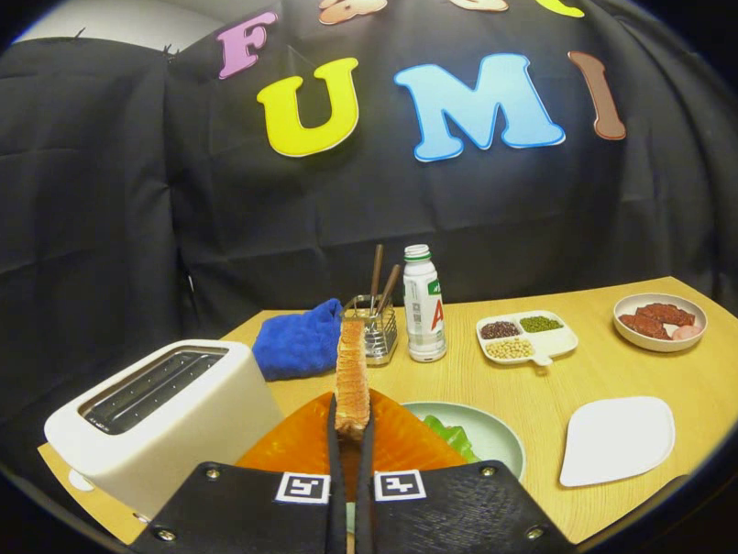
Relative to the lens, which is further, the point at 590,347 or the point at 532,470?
the point at 590,347

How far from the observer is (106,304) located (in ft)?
2.059

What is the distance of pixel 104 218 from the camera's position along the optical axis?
2.037 ft

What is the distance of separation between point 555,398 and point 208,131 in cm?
114.0

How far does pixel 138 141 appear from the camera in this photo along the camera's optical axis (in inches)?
27.43

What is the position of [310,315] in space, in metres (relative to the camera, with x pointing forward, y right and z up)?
(0.546, -0.108, -0.083)

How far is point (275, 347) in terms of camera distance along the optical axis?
46.4 cm

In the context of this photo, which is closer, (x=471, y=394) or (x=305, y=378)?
(x=471, y=394)

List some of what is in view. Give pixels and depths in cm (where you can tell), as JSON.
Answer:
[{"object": "toasted bread slice", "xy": [351, 371]}, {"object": "pale green plate", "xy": [496, 433], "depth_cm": 25.2}, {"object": "white bottle", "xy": [424, 305], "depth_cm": 43.9}, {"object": "blue cloth", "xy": [301, 339], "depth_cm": 47.7}, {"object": "white toaster", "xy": [161, 414], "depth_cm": 14.0}, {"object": "orange mat", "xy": [299, 443], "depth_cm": 9.0}]

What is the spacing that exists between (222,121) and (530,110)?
87.3cm

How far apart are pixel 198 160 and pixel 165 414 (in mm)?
941

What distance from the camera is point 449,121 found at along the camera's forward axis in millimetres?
583

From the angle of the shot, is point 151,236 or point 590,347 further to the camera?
point 151,236

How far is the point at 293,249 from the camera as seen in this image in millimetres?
781

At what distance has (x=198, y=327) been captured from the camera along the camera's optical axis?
0.981m

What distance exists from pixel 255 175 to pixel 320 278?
38.2cm

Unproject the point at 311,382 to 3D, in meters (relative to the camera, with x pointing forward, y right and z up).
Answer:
(0.448, -0.091, -0.195)

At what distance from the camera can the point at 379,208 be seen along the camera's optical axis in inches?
27.13
